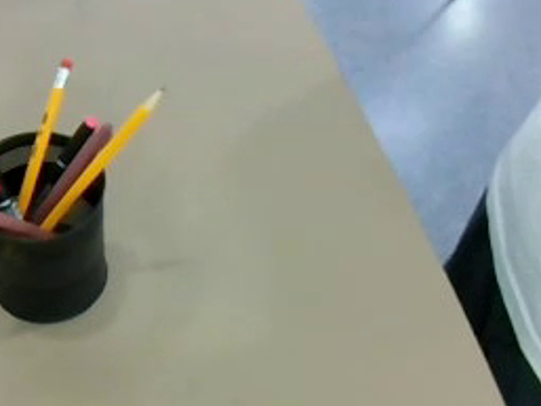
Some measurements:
Is the point at x=38, y=211 farther from the camera than the point at x=436, y=205, or is it the other way around? -> point at x=436, y=205
Checking: how far is the point at x=165, y=373 from my camera right now, in inches? Digits only. -> 19
Checking: how far is the point at x=356, y=137 from my camera right now, in inches? Digits only. -> 25
How far is the point at x=45, y=173 from where the picture was taken, in inches? Digits only. -> 18
What distance separates the point at x=369, y=394 from the camera, in inches? Digits only. -> 19
